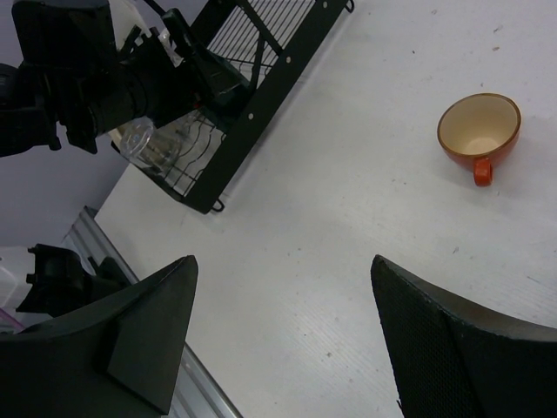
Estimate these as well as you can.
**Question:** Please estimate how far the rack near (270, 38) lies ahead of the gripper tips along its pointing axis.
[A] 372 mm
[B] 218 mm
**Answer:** A

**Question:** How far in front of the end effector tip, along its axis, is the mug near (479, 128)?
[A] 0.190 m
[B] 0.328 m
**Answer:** A

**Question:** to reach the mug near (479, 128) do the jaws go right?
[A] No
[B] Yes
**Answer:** B

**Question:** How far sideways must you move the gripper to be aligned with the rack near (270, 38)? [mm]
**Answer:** Left by 19 mm.

